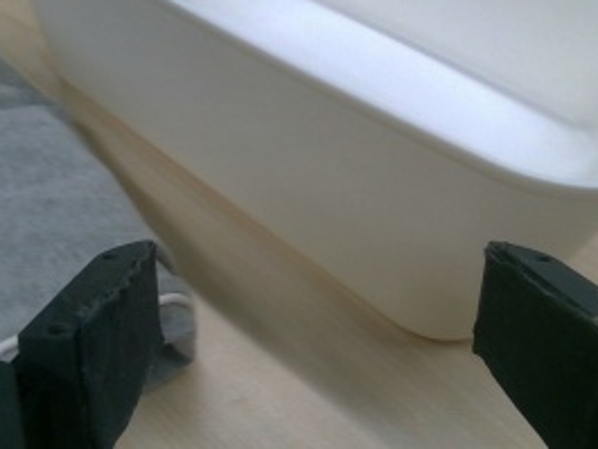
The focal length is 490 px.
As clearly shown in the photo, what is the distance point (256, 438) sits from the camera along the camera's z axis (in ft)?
0.521

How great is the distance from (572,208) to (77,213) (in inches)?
6.01

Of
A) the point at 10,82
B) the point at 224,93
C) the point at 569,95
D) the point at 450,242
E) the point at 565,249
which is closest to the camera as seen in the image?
the point at 565,249

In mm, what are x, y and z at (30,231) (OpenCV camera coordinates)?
(-95, 2, 168)

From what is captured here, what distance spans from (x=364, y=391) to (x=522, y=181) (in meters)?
0.096

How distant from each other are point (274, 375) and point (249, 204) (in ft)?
0.226

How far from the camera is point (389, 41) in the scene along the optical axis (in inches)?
12.10

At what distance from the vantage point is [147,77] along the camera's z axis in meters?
0.187

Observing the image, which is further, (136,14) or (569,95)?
(569,95)

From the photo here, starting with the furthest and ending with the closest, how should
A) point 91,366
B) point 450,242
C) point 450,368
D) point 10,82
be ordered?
point 10,82 > point 450,368 > point 450,242 > point 91,366

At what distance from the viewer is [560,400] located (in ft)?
0.244

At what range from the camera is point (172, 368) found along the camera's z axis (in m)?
0.169

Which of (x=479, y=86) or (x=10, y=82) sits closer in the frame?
(x=10, y=82)

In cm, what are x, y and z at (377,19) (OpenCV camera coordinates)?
(4.9, -12.9, 31.3)

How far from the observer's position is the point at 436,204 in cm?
13.0

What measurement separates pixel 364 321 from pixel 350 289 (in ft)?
0.045

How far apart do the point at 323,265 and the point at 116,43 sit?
0.384 feet

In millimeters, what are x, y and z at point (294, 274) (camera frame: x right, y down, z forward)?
(-2, 20, 200)

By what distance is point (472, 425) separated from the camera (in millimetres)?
170

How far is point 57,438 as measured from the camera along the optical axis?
2.57 inches

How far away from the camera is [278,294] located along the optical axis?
0.633 feet

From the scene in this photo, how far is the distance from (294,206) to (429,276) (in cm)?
5.3

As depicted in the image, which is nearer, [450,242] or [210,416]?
[450,242]
